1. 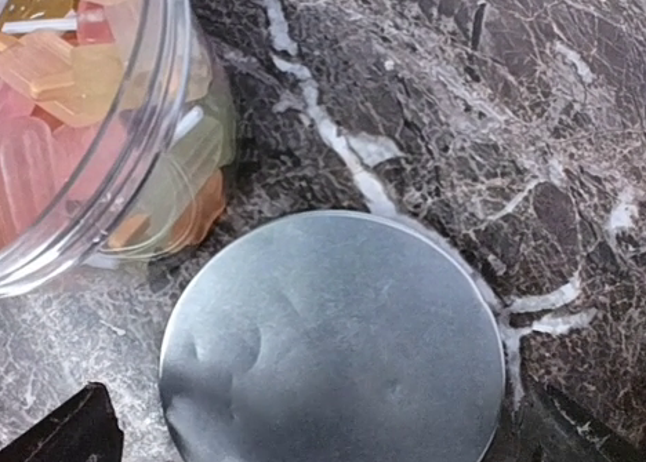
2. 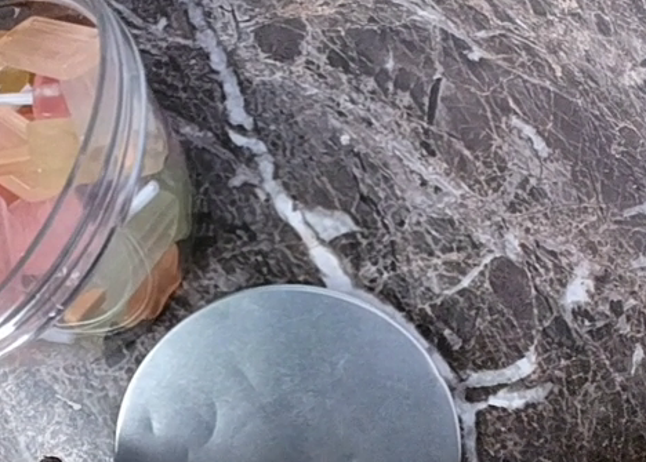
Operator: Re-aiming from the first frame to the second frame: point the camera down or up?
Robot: up
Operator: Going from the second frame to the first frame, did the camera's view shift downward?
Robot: yes
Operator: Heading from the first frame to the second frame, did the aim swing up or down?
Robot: up
